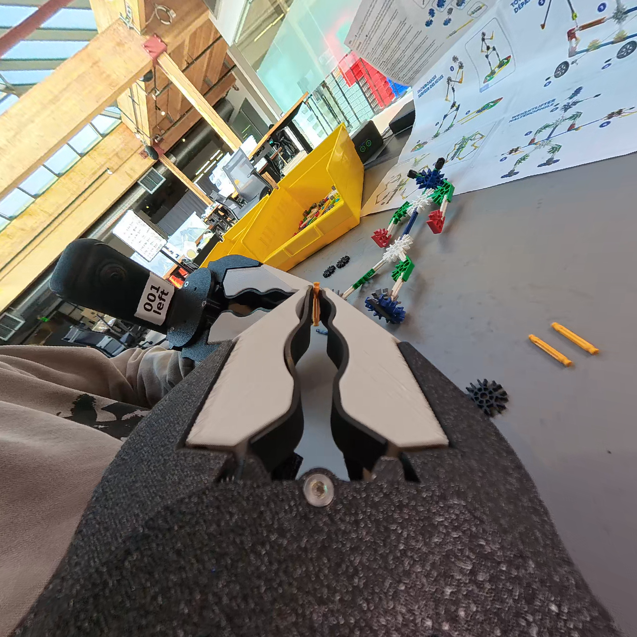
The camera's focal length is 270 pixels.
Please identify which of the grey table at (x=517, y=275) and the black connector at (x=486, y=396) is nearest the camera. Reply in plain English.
The black connector is in front.
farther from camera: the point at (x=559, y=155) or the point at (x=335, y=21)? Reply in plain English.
The point at (x=335, y=21) is the more distant one.
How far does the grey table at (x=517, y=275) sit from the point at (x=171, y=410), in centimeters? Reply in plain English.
Somewhere around 23.3cm.
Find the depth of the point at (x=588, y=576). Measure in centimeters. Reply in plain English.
About 10.2cm from the camera.
